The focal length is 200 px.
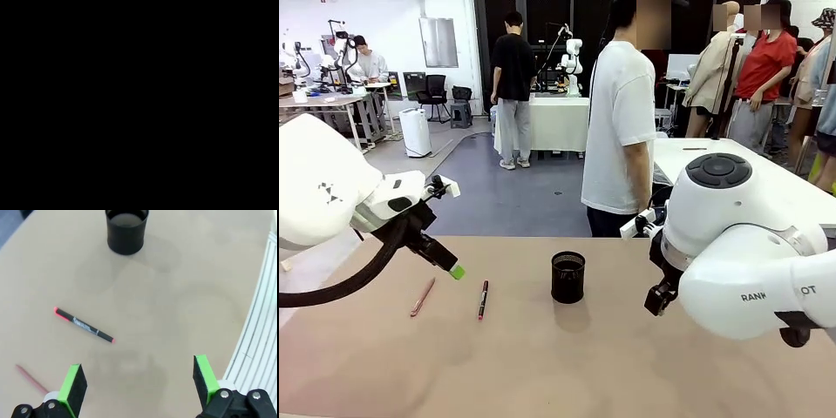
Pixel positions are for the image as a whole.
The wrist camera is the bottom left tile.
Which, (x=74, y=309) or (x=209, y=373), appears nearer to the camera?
(x=209, y=373)

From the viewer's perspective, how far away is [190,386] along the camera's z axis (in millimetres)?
370

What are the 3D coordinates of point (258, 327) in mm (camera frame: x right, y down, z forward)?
(381, 44, 556)

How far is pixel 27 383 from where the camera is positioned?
13.64 inches

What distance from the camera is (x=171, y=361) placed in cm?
37.9

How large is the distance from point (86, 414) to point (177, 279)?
336 mm

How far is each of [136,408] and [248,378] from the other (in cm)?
37.0

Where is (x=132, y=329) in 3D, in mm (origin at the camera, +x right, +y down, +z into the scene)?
(-11, 30, 390)

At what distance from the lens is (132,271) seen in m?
0.42

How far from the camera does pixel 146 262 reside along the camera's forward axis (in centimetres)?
42.5

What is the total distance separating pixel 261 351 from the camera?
537mm

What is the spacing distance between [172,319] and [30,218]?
44.2 centimetres

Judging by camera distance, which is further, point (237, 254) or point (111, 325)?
point (237, 254)

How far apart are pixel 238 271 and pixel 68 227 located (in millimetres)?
428

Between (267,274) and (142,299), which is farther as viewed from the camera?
(267,274)

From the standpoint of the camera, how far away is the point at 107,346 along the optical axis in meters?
0.38

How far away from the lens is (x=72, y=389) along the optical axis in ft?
0.37

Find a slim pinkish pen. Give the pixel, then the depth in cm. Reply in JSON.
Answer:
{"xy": [31, 378], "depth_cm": 34.7}
